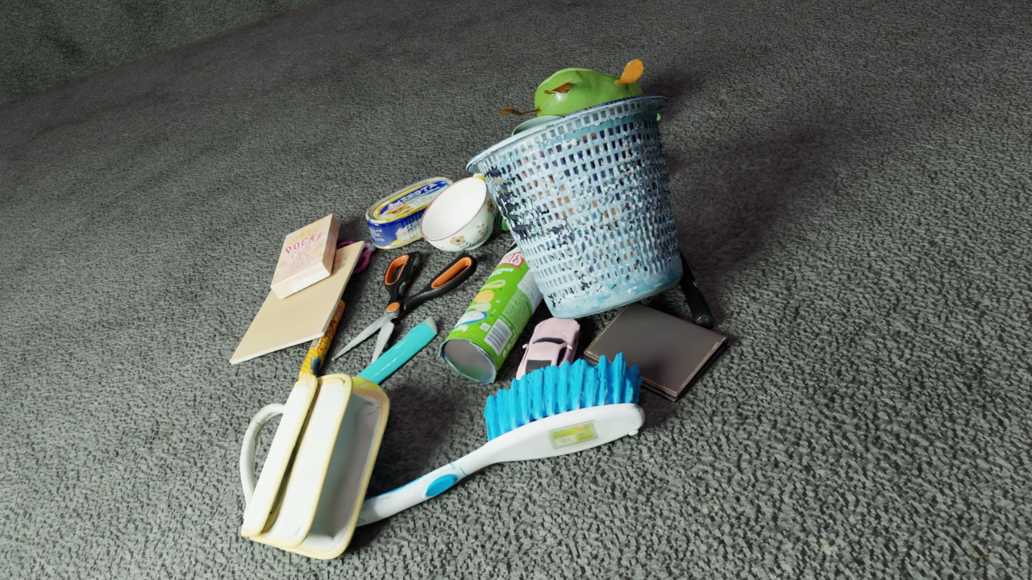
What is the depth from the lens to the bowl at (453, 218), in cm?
103.0
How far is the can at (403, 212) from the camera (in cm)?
110.3
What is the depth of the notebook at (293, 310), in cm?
101.8
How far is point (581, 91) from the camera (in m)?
1.087
